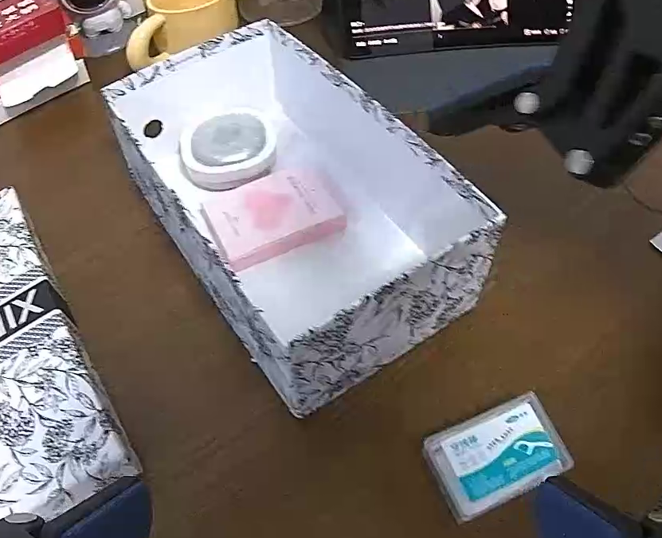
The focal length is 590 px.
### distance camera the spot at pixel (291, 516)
Roughly 35.1 centimetres

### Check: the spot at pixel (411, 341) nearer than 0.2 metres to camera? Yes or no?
No

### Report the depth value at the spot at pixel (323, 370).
Roughly 34.8 centimetres

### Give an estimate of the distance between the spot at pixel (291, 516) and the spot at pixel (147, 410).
Roughly 12.6 centimetres

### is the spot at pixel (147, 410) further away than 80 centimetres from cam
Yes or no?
No

